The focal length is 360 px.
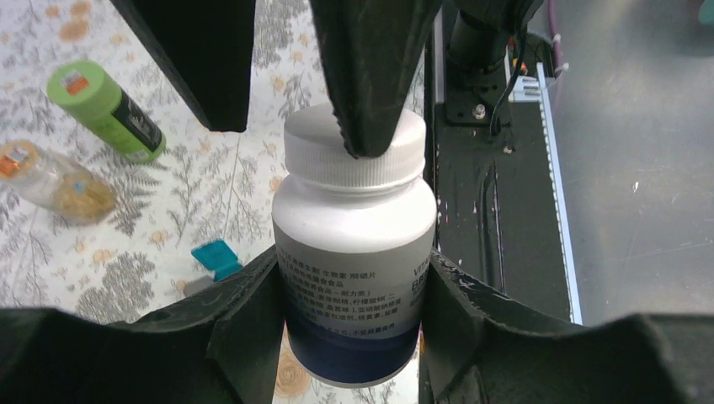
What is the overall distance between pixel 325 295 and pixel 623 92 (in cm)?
47.1

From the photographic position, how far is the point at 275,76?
0.442 metres

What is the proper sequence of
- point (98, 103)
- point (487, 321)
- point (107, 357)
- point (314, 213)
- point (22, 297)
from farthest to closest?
point (22, 297)
point (98, 103)
point (314, 213)
point (487, 321)
point (107, 357)

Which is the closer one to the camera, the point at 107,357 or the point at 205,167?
the point at 107,357

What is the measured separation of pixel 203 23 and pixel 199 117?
0.074 ft

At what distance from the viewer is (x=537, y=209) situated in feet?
1.192

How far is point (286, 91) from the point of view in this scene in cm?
43.3

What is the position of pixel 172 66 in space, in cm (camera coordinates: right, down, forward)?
(-4.3, -3.2, 8.2)

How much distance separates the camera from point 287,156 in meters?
0.098

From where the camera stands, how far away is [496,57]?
40.5 centimetres

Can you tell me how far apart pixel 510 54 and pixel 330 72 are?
45.4 cm

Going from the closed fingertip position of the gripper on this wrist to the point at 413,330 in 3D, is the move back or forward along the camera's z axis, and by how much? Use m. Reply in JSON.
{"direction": "back", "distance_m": 0.029}

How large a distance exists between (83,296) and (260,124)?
9.76 inches

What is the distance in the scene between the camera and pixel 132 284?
352 mm

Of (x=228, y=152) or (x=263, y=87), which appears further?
(x=263, y=87)

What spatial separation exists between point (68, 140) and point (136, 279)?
0.659ft

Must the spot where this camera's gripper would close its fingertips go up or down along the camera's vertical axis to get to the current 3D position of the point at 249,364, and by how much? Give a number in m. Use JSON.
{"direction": "down", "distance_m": 0.021}

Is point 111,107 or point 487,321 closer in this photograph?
point 487,321

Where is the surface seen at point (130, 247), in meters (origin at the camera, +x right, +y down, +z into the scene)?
(-0.233, 0.043, 0.366)

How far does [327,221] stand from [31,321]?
2.52 inches

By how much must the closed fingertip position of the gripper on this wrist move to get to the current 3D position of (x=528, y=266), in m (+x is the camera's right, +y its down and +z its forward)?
(0.164, 0.039, 0.194)

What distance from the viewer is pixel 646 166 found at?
37.8 cm

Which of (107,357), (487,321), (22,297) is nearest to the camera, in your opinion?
(107,357)

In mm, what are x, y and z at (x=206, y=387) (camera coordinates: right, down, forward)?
(-28, 34, 66)

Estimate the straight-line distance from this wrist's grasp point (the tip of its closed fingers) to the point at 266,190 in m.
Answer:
0.257

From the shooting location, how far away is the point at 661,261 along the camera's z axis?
0.341 metres

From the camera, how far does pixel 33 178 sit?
30.3 cm
